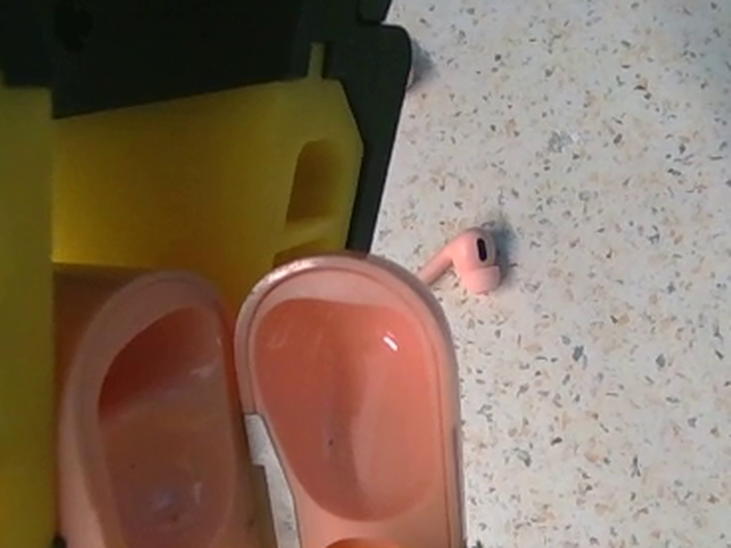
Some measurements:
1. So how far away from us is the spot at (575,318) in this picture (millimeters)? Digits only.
251
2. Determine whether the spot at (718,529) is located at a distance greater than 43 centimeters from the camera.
no
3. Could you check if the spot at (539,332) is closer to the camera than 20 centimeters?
no
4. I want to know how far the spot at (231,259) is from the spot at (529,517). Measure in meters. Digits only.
0.187
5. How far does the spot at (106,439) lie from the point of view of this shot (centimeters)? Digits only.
7.2
